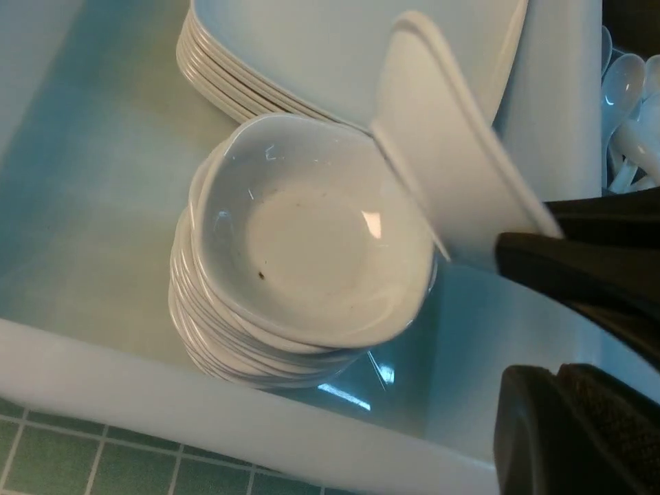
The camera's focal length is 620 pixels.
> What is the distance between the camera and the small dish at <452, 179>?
Roughly 22.1 centimetres
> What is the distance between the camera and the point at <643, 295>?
Roughly 18.3 centimetres
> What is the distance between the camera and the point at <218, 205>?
Roughly 31.3 centimetres
